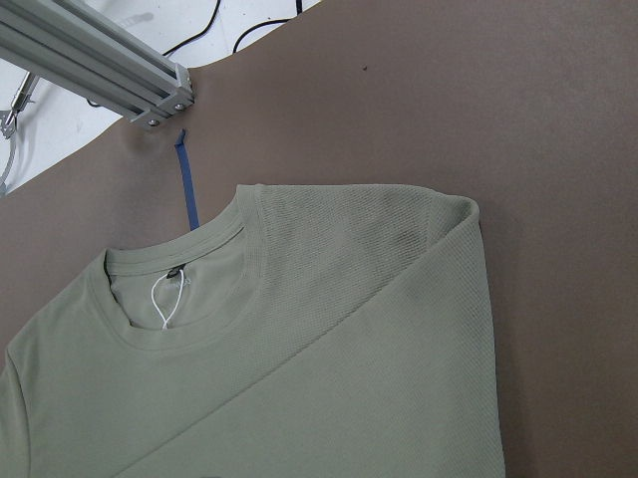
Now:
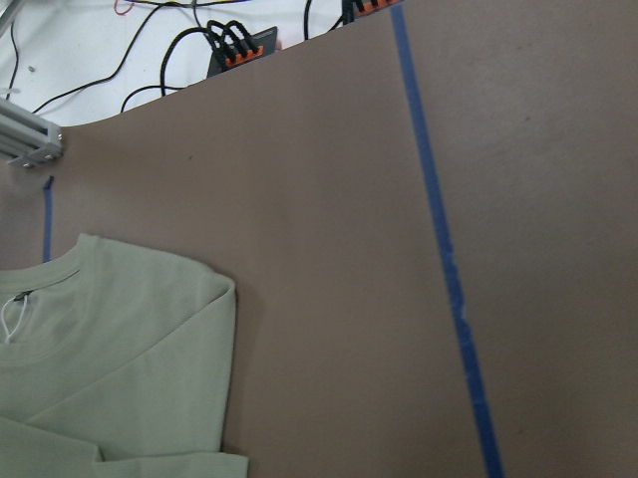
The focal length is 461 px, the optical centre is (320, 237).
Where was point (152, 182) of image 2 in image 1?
[318, 108]
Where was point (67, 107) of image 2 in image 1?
hidden
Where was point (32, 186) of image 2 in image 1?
[160, 147]
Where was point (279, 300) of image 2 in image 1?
[548, 211]
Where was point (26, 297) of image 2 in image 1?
[182, 271]
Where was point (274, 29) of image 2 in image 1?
out of view
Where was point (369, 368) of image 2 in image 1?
out of view
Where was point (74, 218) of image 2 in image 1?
[222, 171]
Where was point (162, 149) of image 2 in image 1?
[324, 67]
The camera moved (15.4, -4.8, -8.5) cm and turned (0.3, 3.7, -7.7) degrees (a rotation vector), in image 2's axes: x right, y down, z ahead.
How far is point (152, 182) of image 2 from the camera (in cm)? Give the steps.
Same point in image 1: (318, 108)
Lens distortion: small
With the camera's turn undone = (318, 108) rotated by (-0.3, -3.7, 7.7) degrees = (305, 109)
Parallax in x = 305 - 152 = 153 px
Pixels from centre = 305 - 320 = -15 px
Depth = (focal length · move right - pixels from centre · move ahead) / parallax = (461 · 15.4 - (-15) · (-8.5)) / 153 = (7099.4 - 127.5) / 153 = 6971.9 / 153 = 45.6 cm
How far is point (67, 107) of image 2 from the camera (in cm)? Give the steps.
Same point in image 1: hidden, so can't triangulate
Estimated depth ≈ 69.3 cm
